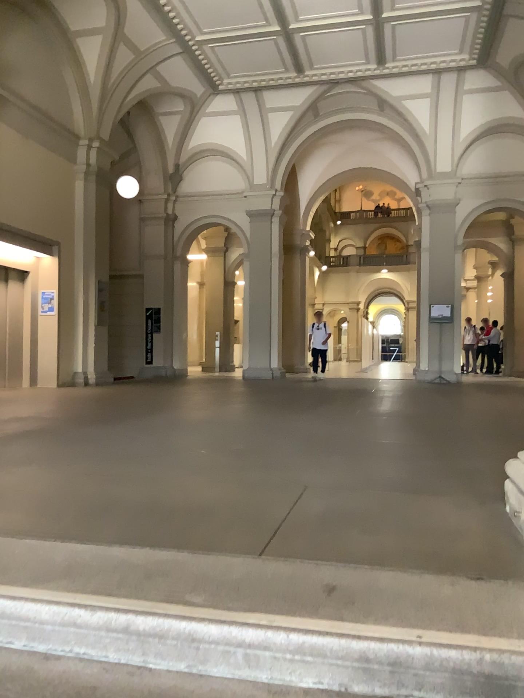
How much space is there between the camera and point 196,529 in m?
2.10

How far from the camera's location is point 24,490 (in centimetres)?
267

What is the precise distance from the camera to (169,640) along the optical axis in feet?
4.81

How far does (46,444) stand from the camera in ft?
13.2

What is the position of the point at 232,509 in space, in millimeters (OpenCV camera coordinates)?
(-117, 681, 2355)

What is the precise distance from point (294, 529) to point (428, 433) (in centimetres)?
259

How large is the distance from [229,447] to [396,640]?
264cm

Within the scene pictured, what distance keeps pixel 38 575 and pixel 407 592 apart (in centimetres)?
103

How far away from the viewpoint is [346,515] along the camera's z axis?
2305 mm

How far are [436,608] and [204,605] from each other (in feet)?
1.94

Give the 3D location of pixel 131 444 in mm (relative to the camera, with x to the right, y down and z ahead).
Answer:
(-894, 710, 4016)

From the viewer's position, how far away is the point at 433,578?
1669 millimetres

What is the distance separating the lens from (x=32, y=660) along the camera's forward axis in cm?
148

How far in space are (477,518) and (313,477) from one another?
0.92 metres

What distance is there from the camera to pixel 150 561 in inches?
69.9

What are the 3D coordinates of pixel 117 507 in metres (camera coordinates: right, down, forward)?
(-0.59, 0.68, 2.38)

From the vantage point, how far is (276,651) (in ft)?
4.58
